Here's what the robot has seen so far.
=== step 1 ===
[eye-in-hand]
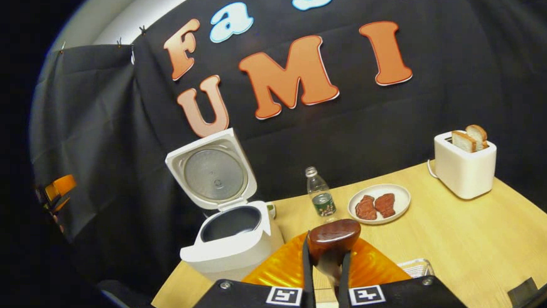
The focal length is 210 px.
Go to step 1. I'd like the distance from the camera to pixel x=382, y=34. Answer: Roughly 53.1 cm
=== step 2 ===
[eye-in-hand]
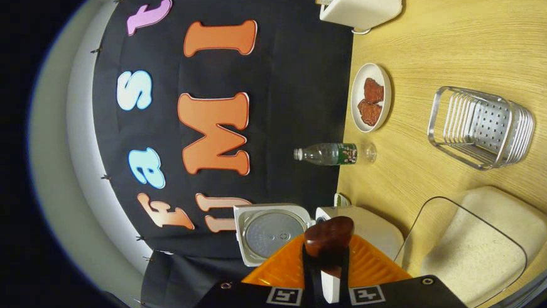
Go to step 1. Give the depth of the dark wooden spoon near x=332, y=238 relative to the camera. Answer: Roughly 9.9 cm
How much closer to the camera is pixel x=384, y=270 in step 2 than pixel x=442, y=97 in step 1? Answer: 46.0 cm
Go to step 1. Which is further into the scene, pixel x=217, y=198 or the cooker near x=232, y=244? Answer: Pixel x=217, y=198
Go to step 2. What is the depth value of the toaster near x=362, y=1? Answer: Roughly 26.3 cm
